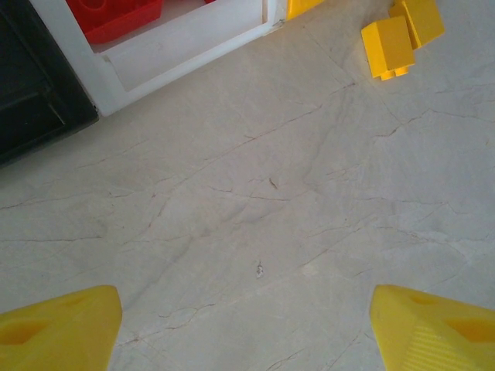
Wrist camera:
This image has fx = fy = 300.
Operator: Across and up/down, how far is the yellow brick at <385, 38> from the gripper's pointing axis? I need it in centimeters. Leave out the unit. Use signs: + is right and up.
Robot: (10.7, 7.3)
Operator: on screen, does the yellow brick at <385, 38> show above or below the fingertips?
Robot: above
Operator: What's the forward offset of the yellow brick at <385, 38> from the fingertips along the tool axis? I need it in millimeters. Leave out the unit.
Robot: 185
